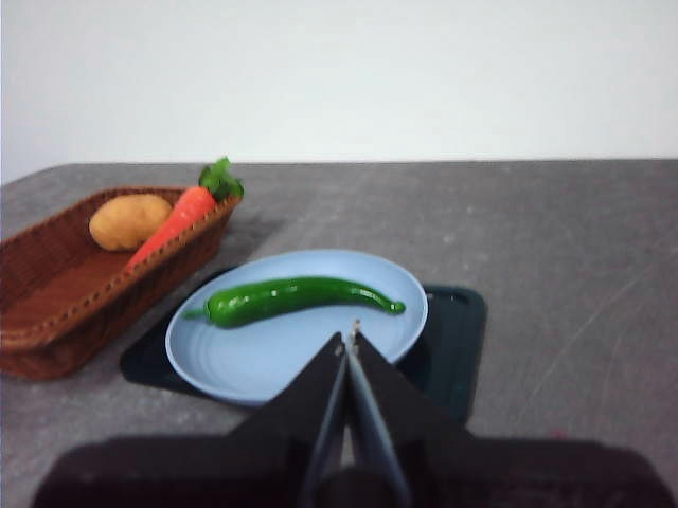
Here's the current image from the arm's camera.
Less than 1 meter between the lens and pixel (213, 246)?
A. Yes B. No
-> A.
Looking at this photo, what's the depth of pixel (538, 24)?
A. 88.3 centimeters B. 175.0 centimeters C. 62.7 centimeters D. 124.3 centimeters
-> C.
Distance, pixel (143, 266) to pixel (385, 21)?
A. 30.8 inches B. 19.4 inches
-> B.
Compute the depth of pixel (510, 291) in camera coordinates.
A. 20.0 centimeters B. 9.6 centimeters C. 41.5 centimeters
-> C.
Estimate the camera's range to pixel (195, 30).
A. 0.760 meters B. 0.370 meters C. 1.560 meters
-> A.
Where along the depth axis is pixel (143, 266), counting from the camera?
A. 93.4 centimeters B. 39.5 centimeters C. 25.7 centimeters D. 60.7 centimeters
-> B.
